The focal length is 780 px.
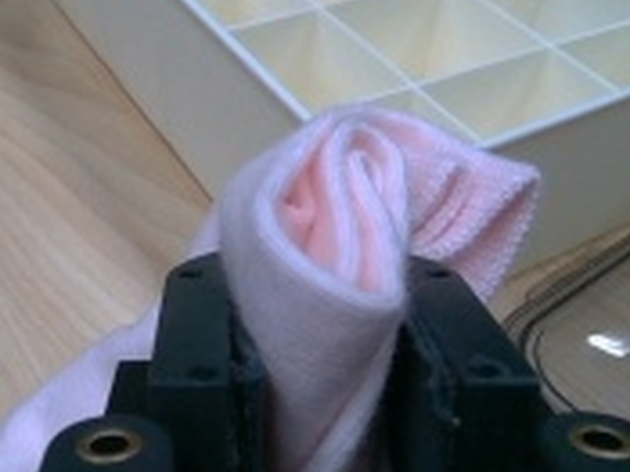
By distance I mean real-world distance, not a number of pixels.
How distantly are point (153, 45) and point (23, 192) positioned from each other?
71 millimetres

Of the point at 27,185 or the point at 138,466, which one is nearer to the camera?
the point at 138,466

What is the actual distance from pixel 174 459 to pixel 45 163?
24.5 centimetres

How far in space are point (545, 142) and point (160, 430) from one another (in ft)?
0.557

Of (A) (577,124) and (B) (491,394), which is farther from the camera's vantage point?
(A) (577,124)

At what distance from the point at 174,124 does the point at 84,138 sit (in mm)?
43

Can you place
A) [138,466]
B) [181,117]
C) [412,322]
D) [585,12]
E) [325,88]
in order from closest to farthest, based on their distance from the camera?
[138,466]
[412,322]
[181,117]
[325,88]
[585,12]

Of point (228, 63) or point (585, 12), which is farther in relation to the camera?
point (585, 12)

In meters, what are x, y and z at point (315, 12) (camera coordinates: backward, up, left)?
(-0.295, 0.083, 0.001)

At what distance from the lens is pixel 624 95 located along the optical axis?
8.78 inches

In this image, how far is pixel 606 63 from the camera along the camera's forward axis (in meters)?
0.322

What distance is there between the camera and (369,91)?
0.285 metres

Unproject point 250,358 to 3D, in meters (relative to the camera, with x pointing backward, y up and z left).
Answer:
(-0.084, -0.013, 0.007)

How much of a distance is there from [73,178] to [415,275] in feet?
0.709

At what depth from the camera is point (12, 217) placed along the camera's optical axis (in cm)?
26.8

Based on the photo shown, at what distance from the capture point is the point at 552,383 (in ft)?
0.771

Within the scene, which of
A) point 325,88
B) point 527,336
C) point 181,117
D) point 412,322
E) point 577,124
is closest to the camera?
point 412,322

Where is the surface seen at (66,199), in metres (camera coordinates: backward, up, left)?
(-0.277, 0.013, 0.090)

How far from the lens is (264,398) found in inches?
3.30

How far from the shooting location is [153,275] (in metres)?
0.257

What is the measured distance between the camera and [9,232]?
263 mm

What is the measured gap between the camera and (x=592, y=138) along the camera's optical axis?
230 millimetres
